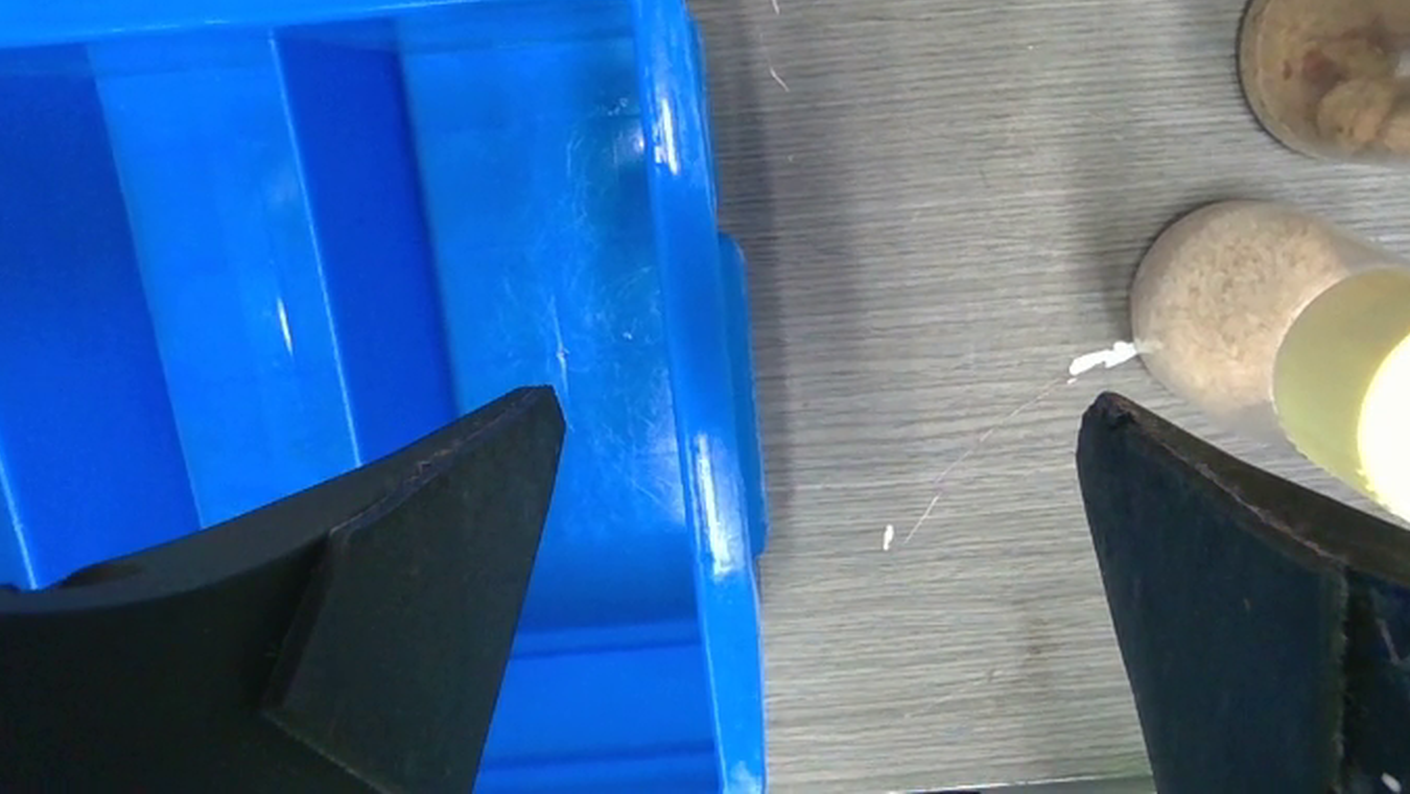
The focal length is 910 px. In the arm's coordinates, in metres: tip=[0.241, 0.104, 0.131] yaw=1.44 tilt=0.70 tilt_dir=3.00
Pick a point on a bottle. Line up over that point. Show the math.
Bottle: pixel (1383, 366)
Where the gripper would land: (813, 294)
Error right in the picture: about 0.107 m
Error up in the picture: about 0.003 m
Picture right, in the arm's axes = (cos(yaw), sin(yaw)) = (cos(1.44), sin(1.44)) = (0.130, 0.991)
Picture up, in the arm's axes = (-sin(yaw), cos(yaw)) = (-0.991, 0.130)
Move = error right * picture right + error up * picture up = 0.107 * (0.130, 0.991) + 0.003 * (-0.991, 0.130) = (0.011, 0.106) m
New position = tip + move = (0.241, 0.104) + (0.011, 0.106) = (0.252, 0.210) m
Distance to move = sqrt(0.011^2 + 0.106^2) = 0.107 m
Lined up before the move (within 0.02 m)? 0.107 >= 0.02, so no
